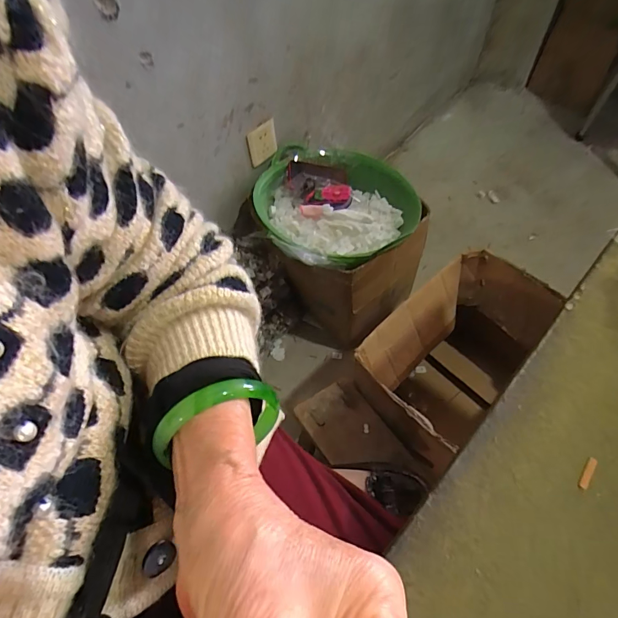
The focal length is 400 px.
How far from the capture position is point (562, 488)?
0.817 ft

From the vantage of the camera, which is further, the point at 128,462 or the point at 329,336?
the point at 329,336

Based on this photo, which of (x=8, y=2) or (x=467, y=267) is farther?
(x=467, y=267)

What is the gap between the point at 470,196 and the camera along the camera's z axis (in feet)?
4.524

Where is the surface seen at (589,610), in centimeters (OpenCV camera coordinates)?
(15.0, 16.1, 21.5)

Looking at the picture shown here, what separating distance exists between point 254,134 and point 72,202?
32.05 inches

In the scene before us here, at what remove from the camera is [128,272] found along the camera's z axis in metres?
0.244

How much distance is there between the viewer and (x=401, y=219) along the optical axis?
0.979 metres

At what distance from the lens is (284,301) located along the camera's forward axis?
1.033 metres

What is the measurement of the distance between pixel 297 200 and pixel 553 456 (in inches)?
33.14

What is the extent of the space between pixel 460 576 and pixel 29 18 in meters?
0.324

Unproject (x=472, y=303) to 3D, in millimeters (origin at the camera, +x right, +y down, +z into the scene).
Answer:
(385, -14, 940)

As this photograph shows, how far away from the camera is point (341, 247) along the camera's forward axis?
0.890 meters

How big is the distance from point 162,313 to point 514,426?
9.68 inches

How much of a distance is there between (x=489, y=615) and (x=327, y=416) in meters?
0.559

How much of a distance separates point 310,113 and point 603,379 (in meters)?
0.824

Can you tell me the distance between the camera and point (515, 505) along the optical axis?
0.244 meters

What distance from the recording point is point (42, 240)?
0.540ft

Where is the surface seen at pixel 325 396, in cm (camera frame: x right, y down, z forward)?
(3.3, 17.1, 78.4)

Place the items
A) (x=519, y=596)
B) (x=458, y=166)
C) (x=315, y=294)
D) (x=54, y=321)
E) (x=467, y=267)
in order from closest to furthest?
(x=54, y=321) < (x=519, y=596) < (x=467, y=267) < (x=315, y=294) < (x=458, y=166)

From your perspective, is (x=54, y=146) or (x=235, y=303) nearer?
(x=54, y=146)

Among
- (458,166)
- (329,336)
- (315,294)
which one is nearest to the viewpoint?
(315,294)

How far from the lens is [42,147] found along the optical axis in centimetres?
16.1
